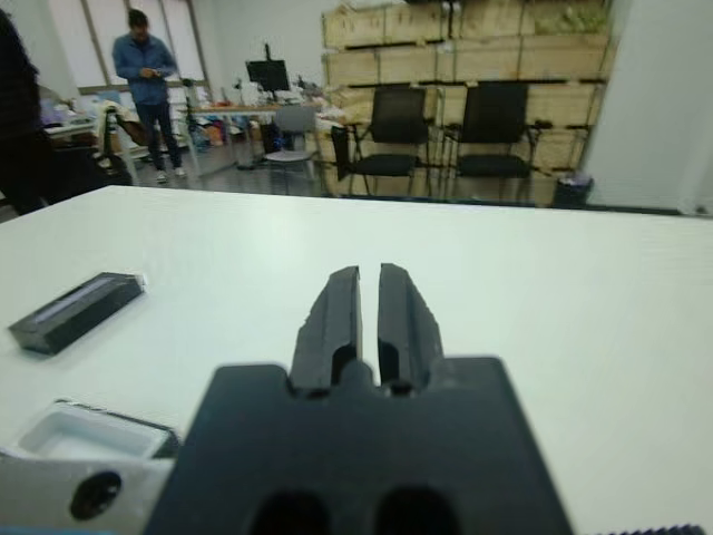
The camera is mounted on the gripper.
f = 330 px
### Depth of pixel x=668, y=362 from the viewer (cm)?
27.1 centimeters.

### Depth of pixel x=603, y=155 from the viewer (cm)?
226.2 centimeters.

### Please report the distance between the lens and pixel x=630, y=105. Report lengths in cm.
210.3 centimeters.

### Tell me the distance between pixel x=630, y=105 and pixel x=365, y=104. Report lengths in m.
1.927 meters.

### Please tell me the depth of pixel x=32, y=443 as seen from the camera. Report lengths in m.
0.213 meters.

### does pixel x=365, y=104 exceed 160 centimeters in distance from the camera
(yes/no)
Yes.

